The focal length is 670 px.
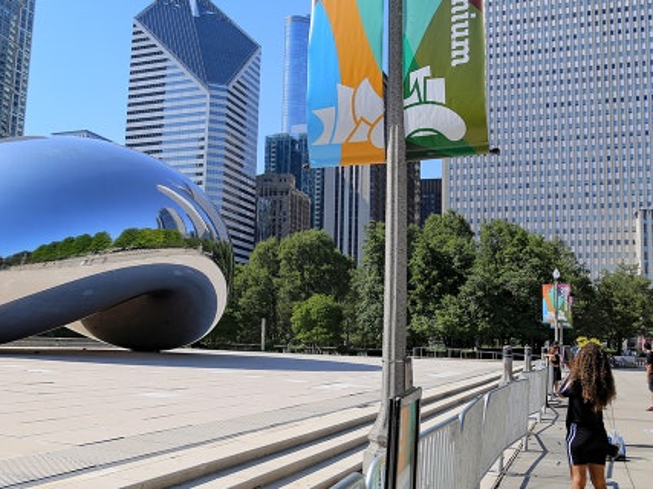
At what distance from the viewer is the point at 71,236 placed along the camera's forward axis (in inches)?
713

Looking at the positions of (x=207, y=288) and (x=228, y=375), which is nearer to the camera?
(x=228, y=375)

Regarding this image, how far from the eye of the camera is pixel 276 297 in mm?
68803

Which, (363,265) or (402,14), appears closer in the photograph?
(402,14)

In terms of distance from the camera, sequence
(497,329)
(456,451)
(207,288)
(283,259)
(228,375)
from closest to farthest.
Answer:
1. (456,451)
2. (228,375)
3. (207,288)
4. (497,329)
5. (283,259)

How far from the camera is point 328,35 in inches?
254

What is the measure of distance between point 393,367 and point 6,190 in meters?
15.8

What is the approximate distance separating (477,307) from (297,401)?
41455 mm

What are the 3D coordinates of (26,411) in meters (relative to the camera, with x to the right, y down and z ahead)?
(-4.01, 2.24, 8.69)

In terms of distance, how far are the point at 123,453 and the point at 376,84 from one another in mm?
4161

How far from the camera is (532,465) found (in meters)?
9.48

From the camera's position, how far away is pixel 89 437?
23.0 ft

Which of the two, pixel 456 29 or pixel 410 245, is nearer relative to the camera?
pixel 456 29

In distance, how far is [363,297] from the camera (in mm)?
57296

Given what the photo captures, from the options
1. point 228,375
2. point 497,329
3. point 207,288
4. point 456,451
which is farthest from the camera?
point 497,329

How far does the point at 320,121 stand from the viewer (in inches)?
252

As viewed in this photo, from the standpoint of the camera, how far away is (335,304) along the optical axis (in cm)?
5913

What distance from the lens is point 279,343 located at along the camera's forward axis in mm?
64961

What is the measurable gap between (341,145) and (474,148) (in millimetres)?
1246

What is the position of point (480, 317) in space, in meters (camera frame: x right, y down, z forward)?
(11.53, 5.44, 51.16)

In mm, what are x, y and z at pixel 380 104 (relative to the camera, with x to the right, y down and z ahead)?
(488, -1284, 6194)

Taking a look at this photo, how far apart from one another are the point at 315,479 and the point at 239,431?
1.43m

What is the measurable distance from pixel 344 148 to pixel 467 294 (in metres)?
47.3
